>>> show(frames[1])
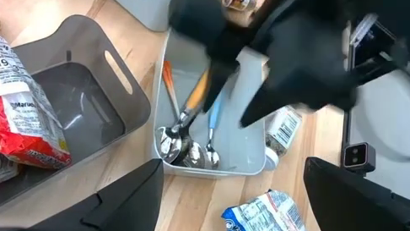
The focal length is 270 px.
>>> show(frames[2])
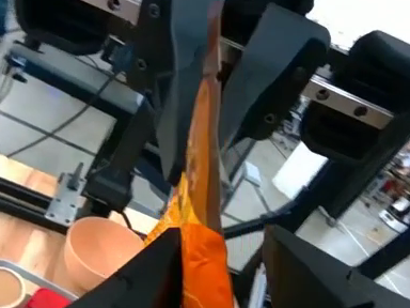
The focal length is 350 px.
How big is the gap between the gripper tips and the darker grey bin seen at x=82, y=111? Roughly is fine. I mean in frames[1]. Close to 0.28 meters.
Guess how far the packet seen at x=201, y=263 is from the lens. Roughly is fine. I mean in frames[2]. Looks like 0.09 meters.
